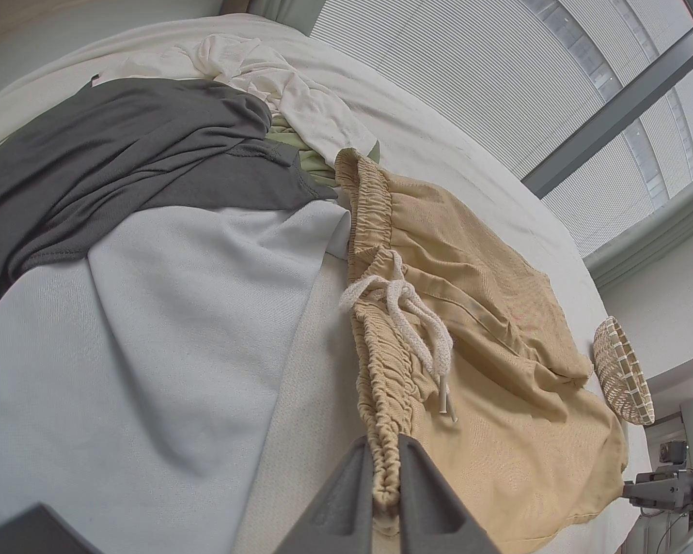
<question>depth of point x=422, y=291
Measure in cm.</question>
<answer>19.1 centimetres</answer>
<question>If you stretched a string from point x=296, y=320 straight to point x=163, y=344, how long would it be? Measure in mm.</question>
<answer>80 millimetres</answer>
